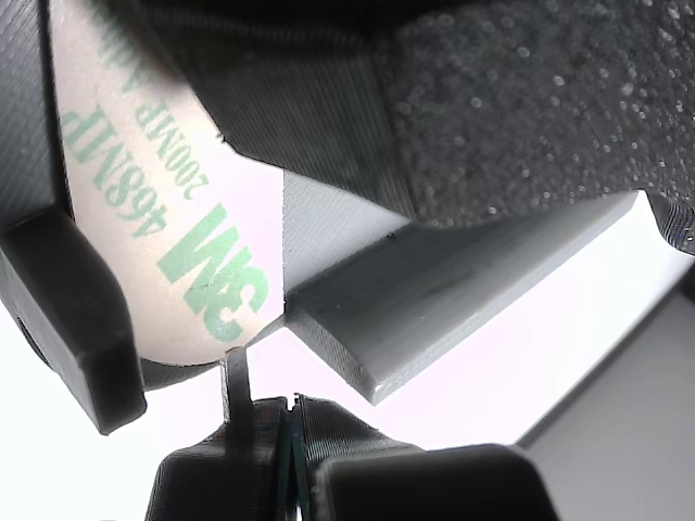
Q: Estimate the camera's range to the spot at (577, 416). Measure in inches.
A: 30.9 in
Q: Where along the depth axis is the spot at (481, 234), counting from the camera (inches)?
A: 5.6 in
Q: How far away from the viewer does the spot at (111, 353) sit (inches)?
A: 2.5 in
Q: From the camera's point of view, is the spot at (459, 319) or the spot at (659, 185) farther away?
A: the spot at (459, 319)
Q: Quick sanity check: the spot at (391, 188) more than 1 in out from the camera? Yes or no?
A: yes
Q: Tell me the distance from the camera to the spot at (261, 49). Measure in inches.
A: 2.1 in
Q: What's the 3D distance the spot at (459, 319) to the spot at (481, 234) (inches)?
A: 0.8 in
